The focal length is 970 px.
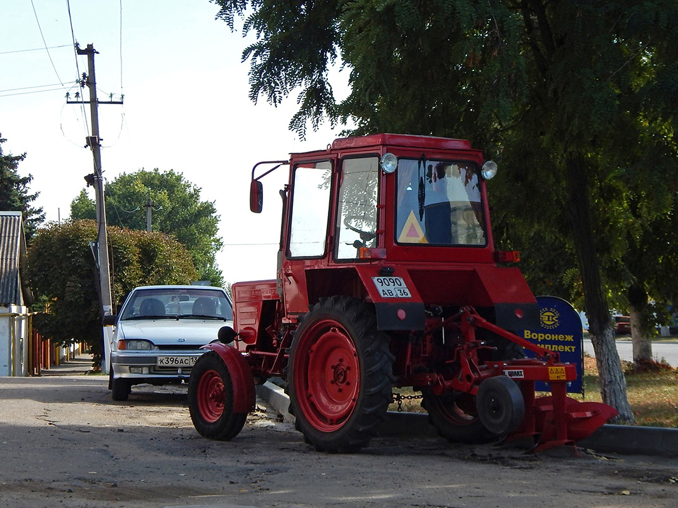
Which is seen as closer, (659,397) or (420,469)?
(420,469)

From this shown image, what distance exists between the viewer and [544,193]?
11.6 m

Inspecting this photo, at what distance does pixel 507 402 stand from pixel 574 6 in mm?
4247

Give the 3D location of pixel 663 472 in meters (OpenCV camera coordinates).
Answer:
(2.49, 1.68, 7.38)

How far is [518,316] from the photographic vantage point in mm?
8724

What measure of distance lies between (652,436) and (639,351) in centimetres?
1487

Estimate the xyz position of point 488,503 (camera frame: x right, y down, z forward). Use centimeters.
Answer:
(93, 155, 600)

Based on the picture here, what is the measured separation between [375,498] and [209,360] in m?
4.36

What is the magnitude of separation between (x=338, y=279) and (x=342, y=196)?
0.79m

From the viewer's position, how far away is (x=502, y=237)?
12.8 metres

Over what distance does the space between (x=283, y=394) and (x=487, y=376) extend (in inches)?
216

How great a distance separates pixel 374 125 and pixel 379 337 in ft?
13.8

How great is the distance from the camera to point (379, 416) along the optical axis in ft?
26.6

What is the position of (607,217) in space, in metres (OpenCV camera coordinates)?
(3.59, -0.49, 12.89)

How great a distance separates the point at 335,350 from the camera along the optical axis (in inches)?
345

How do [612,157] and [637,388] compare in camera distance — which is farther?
[637,388]

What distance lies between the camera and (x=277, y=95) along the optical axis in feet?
39.3

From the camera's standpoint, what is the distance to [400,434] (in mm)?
10428

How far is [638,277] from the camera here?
20039 millimetres

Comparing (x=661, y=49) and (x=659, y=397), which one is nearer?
(x=661, y=49)

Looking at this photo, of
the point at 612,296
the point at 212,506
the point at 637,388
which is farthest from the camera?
the point at 612,296

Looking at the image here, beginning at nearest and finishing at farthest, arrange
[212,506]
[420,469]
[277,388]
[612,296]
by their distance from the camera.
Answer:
1. [212,506]
2. [420,469]
3. [277,388]
4. [612,296]

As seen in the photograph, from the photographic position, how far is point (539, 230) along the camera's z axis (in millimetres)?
12723
